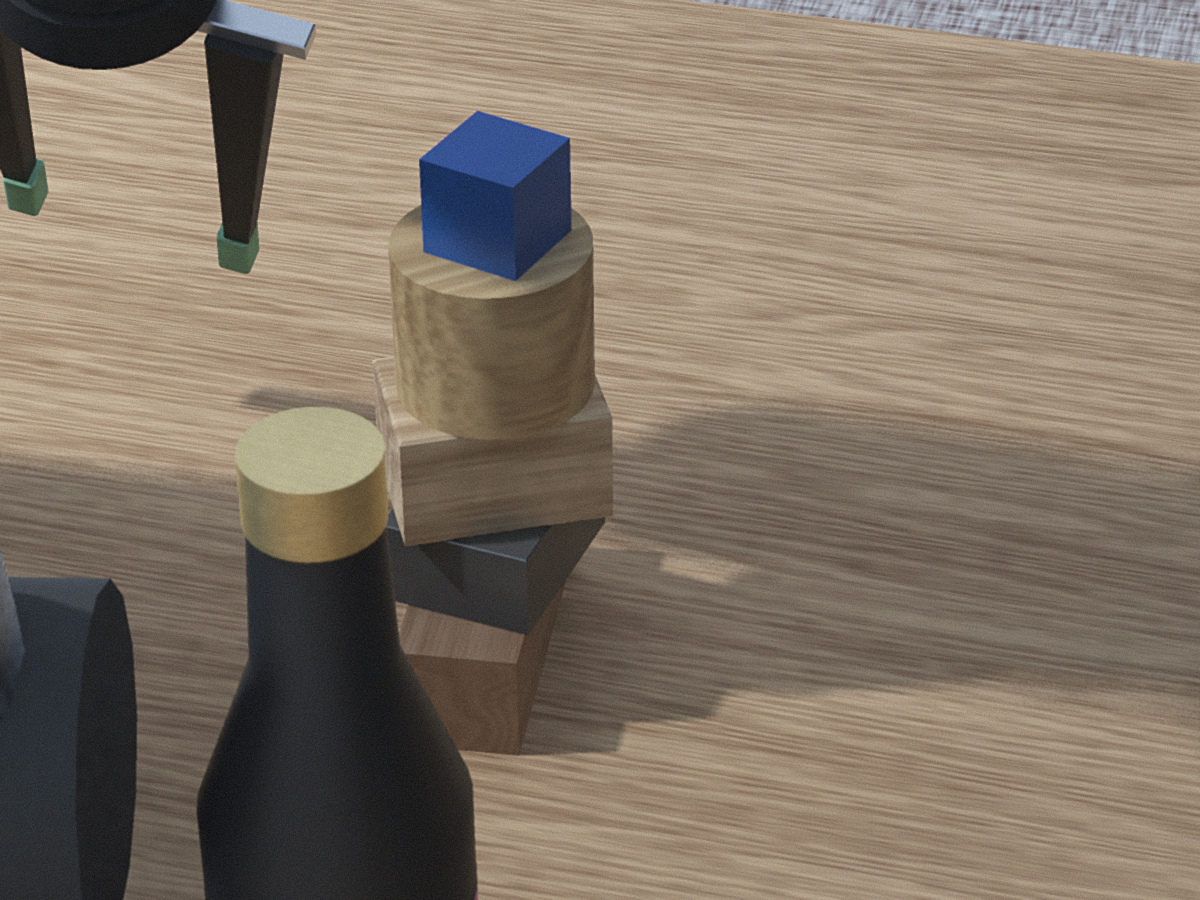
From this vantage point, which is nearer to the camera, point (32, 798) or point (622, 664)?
point (32, 798)

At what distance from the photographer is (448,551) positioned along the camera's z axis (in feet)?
3.137

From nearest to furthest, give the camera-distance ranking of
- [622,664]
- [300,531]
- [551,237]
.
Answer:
[300,531] → [551,237] → [622,664]

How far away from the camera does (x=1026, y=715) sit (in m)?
0.984

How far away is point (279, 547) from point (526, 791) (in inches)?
11.01

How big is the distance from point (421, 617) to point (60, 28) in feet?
0.629

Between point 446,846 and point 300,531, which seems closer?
point 300,531

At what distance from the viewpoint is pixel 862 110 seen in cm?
125.9

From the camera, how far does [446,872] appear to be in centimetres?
74.1

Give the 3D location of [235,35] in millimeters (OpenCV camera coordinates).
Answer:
(-99, -112, 939)

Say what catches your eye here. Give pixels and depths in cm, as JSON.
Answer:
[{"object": "cube", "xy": [496, 195], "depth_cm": 89.9}, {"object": "bottle", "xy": [328, 693], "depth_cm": 71.4}]

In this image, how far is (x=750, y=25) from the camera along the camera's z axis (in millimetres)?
1312

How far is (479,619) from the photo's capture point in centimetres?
96.6

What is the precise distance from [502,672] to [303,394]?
19.3 centimetres

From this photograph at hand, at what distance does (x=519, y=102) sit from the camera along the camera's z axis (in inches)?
49.86

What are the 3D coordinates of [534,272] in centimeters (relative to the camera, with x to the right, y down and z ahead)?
(-1.7, -4.7, 91.5)

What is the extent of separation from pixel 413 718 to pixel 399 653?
14 millimetres

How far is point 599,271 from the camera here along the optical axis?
1174 mm
